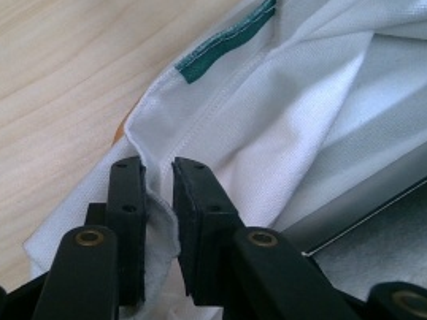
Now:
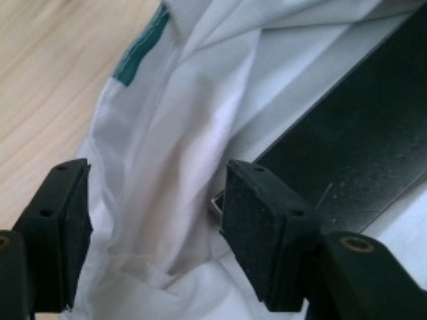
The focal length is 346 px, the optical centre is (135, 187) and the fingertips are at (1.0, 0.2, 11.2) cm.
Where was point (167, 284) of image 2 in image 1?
out of view
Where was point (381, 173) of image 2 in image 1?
out of view
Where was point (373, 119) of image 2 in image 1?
out of view
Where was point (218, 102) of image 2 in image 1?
[302, 111]
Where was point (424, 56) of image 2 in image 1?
out of view
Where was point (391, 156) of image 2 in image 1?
out of view
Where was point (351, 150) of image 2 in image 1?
out of view
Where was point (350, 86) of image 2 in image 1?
out of view
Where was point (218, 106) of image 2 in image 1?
[304, 118]
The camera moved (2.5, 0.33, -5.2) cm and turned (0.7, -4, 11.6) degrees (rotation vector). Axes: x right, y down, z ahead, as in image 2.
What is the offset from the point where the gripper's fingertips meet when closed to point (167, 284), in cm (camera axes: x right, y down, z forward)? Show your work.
Match in image 1: out of view, so can't triangulate
Estimated depth ~ 16.4 cm
Right of the camera = (x - centre x) * depth / focal length = (167 - 135) * 16.4 / 346 = 1.5 cm
Down from the camera = (y - centre y) * depth / focal length = (284 - 187) * 16.4 / 346 = 4.6 cm
From the fingertips = (right, down, depth) - fingertips = (1.5, 4.6, 16.4) - (1.0, 0.2, 11.2) = (0.5, 4.4, 5.2) cm
Between the fingers? no
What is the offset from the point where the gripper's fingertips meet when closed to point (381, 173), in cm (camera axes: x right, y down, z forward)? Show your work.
Match in image 1: out of view, so can't triangulate
Estimated depth ~ 13.5 cm
Right of the camera = (x - centre x) * depth / focal length = (381 - 135) * 13.5 / 346 = 9.6 cm
Down from the camera = (y - centre y) * depth / focal length = (173 - 187) * 13.5 / 346 = -0.5 cm
From the fingertips = (right, down, depth) - fingertips = (9.6, -0.5, 13.5) - (1.0, 0.2, 11.2) = (8.6, -0.7, 2.3) cm
Between the fingers? no
